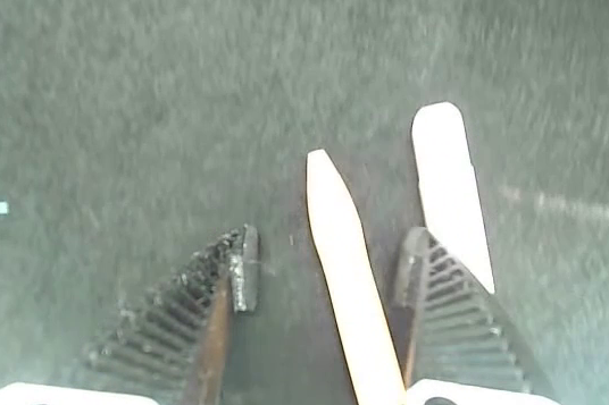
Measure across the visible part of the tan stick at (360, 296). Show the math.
Real size ~ 1.0 cm
Opposite edges: (332, 304), (377, 292)
Size in pixels = sqrt((377 - 332)**2 + (304 - 292)**2) = 47 px
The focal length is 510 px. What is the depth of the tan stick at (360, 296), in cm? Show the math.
Depth = focal length * real size / size in pixels = 510 * 1.0 / 47 = 10.9 cm
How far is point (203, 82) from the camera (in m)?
0.112
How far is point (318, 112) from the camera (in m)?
0.114
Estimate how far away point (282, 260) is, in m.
0.116
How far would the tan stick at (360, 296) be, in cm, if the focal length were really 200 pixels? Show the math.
Depth = focal length * real size / size in pixels = 200 * 1.0 / 47 = 4.3 cm
